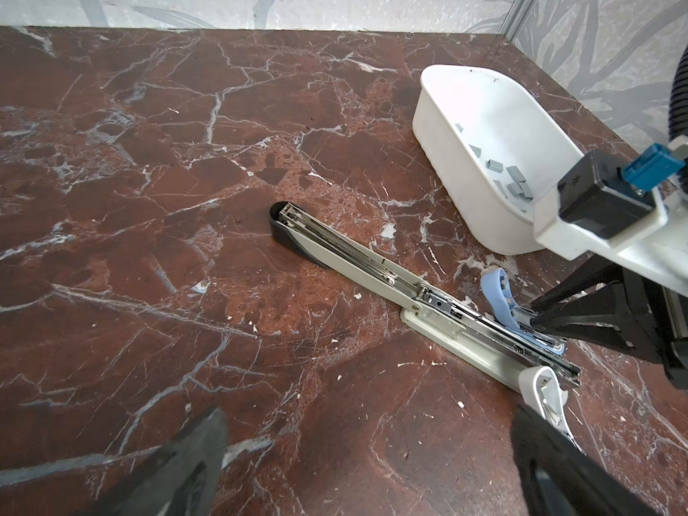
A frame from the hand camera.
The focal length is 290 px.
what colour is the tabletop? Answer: It's reddish-brown with pale veins.
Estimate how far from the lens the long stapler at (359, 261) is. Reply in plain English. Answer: 240 millimeters, roughly.
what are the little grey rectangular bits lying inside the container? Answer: They look like short strips of staples.
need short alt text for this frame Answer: A robot gripper works at one end of an open stapler on a marble-patterned surface, beside a plastic container.
